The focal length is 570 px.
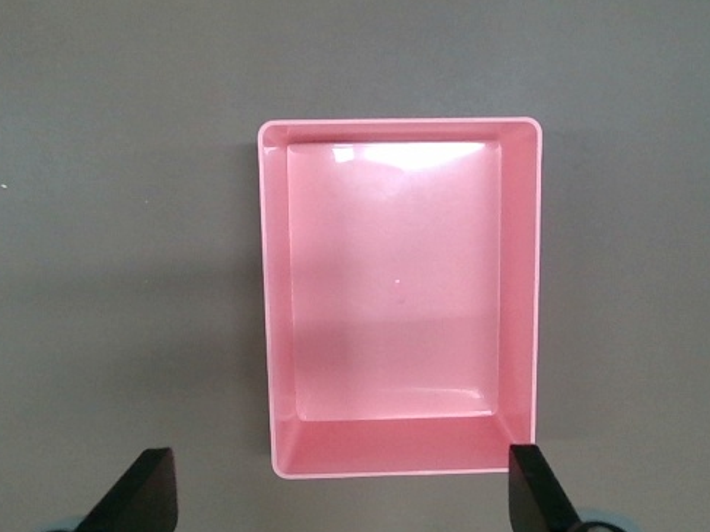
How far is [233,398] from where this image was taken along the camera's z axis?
613 mm

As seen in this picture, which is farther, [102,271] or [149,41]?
[102,271]

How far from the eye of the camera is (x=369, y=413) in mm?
615

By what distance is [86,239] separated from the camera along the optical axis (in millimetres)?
589

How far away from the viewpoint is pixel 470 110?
22.10 inches

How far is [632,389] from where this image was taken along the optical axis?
0.605 m

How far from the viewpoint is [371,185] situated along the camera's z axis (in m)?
0.576

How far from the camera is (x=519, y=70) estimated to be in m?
0.554

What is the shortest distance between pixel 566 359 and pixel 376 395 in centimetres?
20.8

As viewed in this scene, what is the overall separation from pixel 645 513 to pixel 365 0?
63.5cm

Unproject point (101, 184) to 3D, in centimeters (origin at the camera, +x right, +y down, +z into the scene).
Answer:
(-25.7, -8.3, 57.9)

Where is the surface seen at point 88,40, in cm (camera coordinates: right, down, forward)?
(-26.2, -22.3, 55.7)

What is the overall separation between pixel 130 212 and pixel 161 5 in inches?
8.15

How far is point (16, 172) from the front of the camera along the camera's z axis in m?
0.579

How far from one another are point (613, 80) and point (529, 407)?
336mm

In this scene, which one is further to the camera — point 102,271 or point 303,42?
point 102,271

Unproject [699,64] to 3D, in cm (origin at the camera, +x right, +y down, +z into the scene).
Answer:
(35.0, -20.5, 54.9)

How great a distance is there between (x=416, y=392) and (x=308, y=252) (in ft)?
0.624

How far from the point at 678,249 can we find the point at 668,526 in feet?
1.047

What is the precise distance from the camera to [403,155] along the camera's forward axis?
56.9 centimetres
